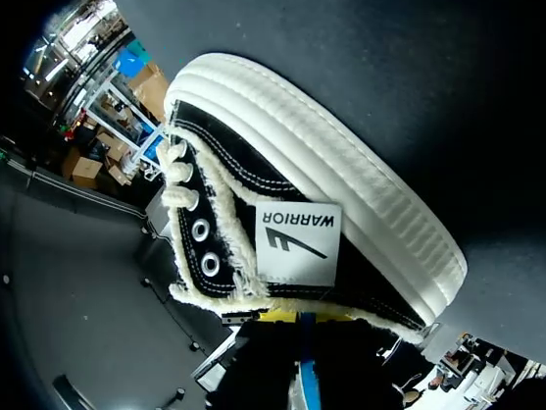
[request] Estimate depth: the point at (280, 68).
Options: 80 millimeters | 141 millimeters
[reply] 80 millimeters
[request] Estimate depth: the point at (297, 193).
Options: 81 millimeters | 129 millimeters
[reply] 81 millimeters
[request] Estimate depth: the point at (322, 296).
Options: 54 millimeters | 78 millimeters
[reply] 78 millimeters
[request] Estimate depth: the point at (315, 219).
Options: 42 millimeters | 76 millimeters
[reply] 76 millimeters
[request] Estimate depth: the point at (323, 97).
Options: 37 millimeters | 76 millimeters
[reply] 76 millimeters
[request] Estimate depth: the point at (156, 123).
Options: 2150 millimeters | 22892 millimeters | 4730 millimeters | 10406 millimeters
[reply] 2150 millimeters
